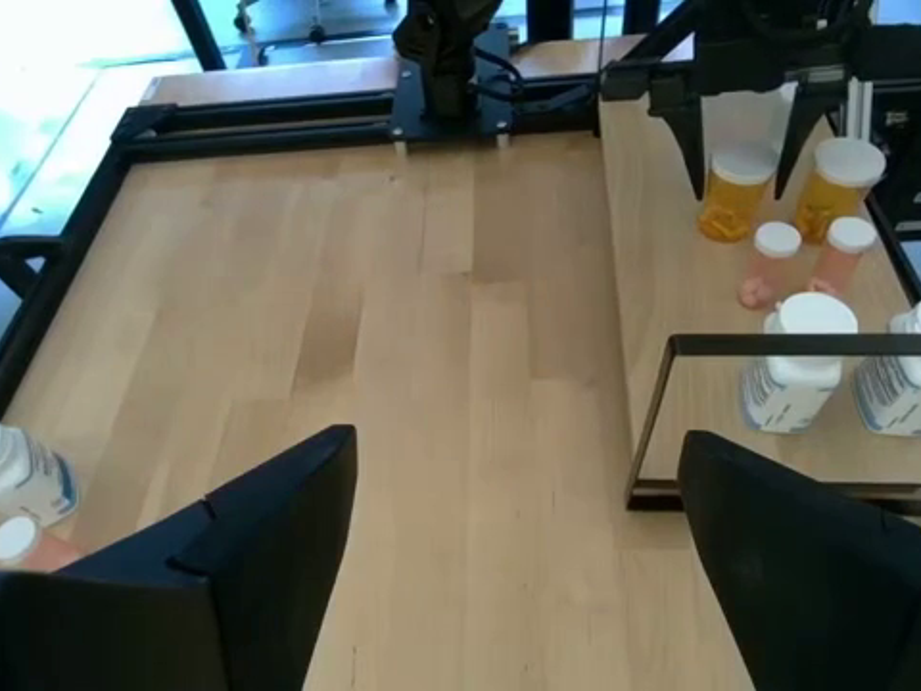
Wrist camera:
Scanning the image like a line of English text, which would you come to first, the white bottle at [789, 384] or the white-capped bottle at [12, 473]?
the white-capped bottle
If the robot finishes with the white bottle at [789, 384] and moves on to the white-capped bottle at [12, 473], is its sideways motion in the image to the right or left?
left
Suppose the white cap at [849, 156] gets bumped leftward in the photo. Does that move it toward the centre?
yes
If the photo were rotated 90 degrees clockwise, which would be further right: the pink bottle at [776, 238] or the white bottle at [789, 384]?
the pink bottle
